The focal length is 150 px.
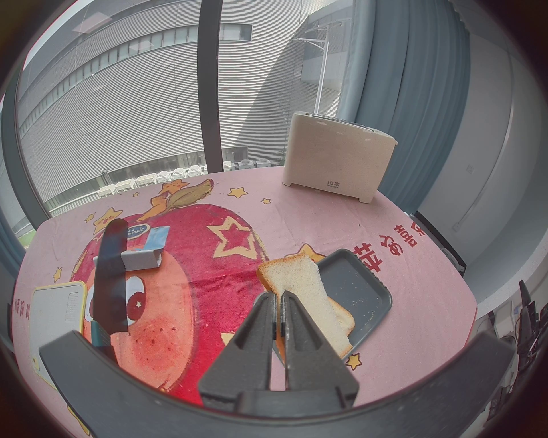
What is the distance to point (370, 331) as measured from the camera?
0.415ft

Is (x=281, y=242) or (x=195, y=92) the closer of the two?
(x=281, y=242)

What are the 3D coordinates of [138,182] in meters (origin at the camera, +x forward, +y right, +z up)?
(0.525, -0.620, 0.168)

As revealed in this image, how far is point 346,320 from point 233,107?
2.274 feet

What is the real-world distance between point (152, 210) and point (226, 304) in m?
0.243

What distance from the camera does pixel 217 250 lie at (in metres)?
0.204

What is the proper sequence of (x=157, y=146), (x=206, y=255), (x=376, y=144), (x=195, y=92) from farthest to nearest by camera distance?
1. (x=157, y=146)
2. (x=195, y=92)
3. (x=376, y=144)
4. (x=206, y=255)

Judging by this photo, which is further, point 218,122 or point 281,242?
point 218,122

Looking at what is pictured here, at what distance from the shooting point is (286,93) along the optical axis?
0.494 metres

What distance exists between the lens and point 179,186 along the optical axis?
0.316 metres

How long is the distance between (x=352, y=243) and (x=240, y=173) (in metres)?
0.309

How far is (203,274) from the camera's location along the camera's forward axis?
0.574 ft

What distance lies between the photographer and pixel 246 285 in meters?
0.172

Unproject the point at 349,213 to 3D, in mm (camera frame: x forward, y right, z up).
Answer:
(293, 160, 11)

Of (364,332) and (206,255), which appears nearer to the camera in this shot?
(364,332)

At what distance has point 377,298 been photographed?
6.48 inches

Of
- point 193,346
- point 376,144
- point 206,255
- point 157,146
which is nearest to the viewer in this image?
point 193,346

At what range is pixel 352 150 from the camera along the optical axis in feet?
0.846

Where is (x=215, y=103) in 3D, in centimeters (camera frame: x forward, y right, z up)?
(43.3, -21.2, 41.9)

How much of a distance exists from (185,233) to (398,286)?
351 mm

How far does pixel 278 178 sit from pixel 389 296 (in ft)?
1.078

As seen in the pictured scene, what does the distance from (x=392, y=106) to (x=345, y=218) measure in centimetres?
59.3

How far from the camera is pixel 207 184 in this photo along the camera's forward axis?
32.7 centimetres
